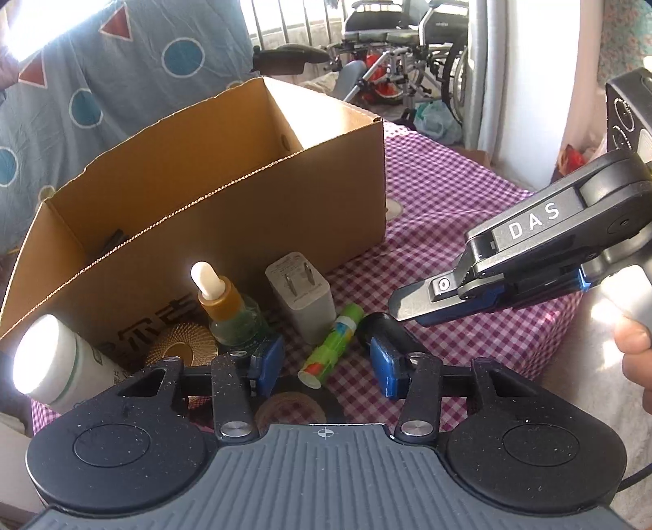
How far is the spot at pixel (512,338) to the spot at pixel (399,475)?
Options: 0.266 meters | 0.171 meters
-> 0.171 meters
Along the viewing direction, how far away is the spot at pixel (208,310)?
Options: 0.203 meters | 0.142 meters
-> 0.142 meters
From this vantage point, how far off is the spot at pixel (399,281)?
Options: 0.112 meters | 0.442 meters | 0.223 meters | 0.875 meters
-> 0.223 meters
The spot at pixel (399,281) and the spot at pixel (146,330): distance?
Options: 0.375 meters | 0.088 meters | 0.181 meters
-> 0.181 meters
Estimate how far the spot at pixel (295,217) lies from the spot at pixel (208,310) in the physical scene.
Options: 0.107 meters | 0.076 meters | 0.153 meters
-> 0.076 meters
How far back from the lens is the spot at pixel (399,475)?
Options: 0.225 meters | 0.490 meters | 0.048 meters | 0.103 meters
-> 0.048 meters
